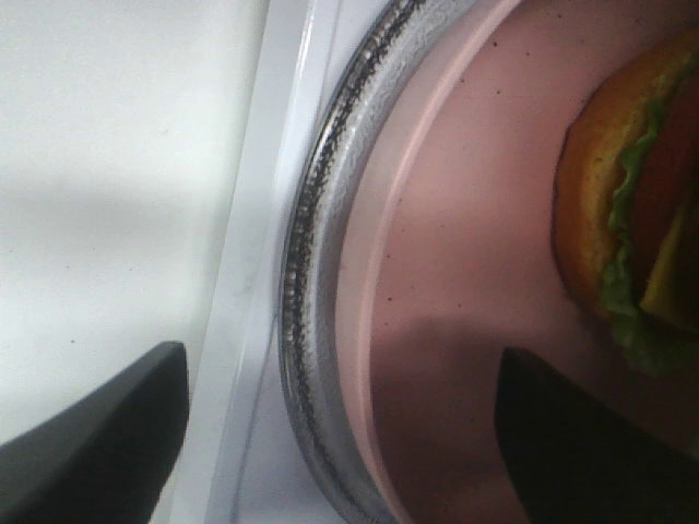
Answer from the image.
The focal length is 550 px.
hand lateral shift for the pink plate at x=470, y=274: 3.8 centimeters to the right
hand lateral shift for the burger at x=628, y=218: 8.3 centimeters to the right
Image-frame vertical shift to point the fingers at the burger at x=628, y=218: Up
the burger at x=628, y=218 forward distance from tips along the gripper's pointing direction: 5.2 centimeters
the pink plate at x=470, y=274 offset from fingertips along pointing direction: 5.3 centimeters
